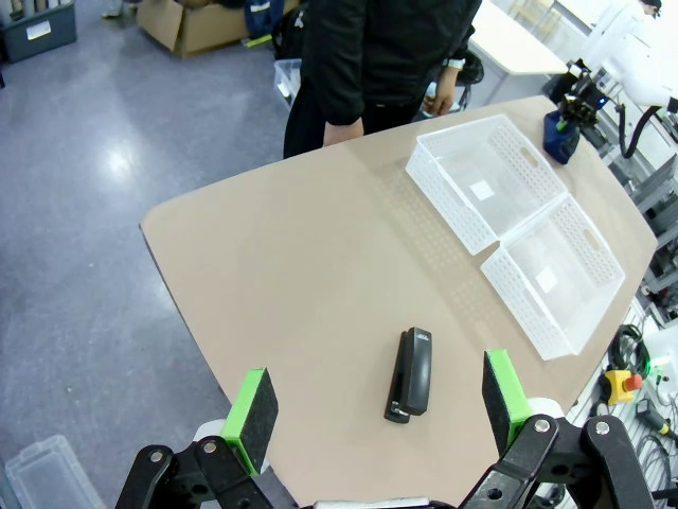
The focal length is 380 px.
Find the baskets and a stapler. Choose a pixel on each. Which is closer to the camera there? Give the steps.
Baskets: at (440, 205), depth ≈ 62.1 cm
Stapler: at (412, 373), depth ≈ 43.4 cm
Depths: 43.4 < 62.1
Answer: stapler
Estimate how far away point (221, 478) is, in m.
0.082
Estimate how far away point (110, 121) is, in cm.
156.9
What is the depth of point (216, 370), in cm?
41.6
